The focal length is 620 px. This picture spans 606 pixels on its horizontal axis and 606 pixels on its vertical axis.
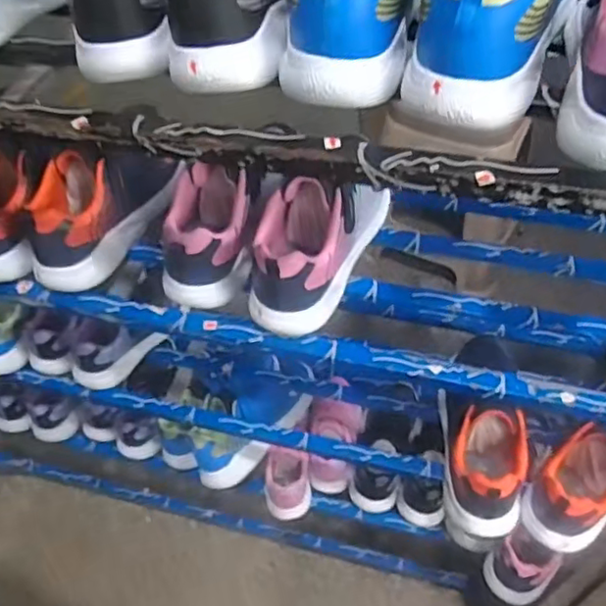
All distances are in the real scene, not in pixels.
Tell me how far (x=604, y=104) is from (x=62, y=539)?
133.8 cm

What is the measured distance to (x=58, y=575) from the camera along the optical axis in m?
1.28

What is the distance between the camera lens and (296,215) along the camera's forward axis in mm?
621

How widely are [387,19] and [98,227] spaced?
379 mm

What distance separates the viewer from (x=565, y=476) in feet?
2.34

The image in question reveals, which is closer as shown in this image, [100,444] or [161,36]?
[161,36]

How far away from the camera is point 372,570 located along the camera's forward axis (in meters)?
1.21

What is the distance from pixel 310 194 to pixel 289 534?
81.3 cm

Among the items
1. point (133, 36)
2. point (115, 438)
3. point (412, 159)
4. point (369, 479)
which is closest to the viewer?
point (412, 159)

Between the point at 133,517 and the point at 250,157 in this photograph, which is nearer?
the point at 250,157

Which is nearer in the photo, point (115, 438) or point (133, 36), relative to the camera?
point (133, 36)

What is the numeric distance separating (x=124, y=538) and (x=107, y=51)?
3.720 feet

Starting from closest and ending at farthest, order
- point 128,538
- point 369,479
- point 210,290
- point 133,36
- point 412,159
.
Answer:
point 412,159 → point 133,36 → point 210,290 → point 369,479 → point 128,538

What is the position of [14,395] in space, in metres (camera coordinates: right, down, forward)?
(-0.488, 0.157, 1.052)

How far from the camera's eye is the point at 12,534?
132.7 cm

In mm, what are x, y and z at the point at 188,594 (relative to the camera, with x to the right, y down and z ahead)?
(-227, 578, 1234)

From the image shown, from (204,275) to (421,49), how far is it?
29.8 cm

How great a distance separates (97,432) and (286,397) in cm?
34.0

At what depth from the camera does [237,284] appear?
62.6 centimetres

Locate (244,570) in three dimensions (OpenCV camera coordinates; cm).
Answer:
(-11.6, 53.2, 123.9)

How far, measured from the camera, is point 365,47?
39.1cm

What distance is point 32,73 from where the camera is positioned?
19.58 inches

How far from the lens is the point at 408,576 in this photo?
1.17 m
